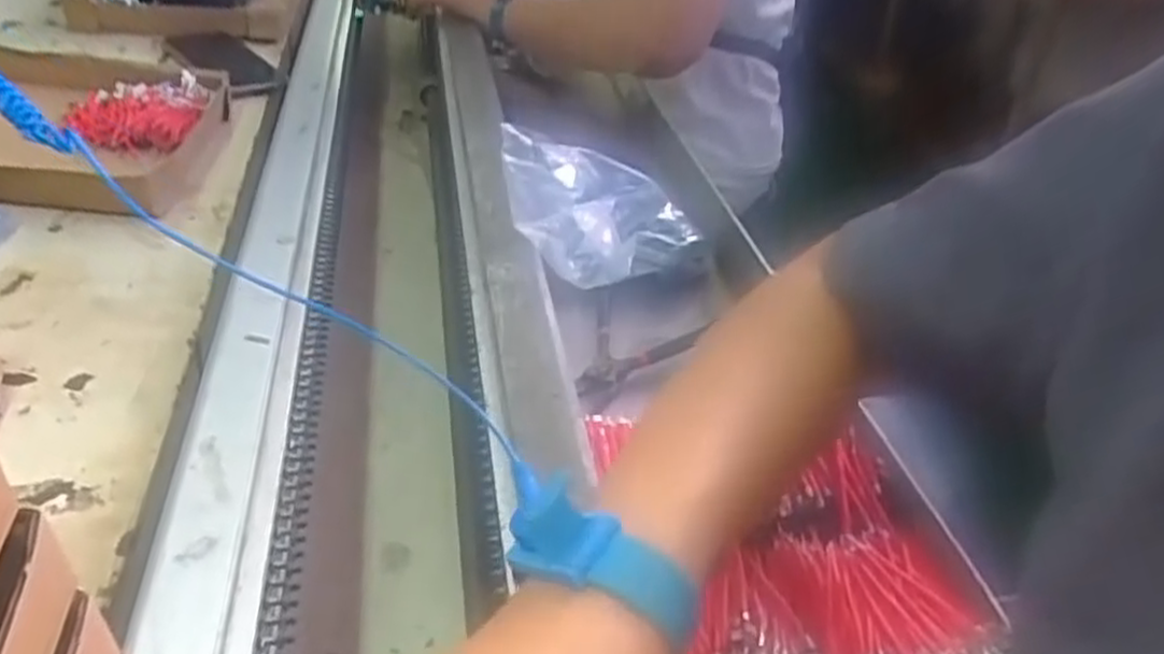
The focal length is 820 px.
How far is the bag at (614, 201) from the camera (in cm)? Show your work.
Edges: (504, 173), (705, 253)
Actual size ≈ 16.7 cm
Size in the image = sqrt((705 - 504)^2 + (253 - 173)^2) = 216 px
Distance = focal length * actual size / size in the image = 820 * 16.7 / 216 = 63.4 cm
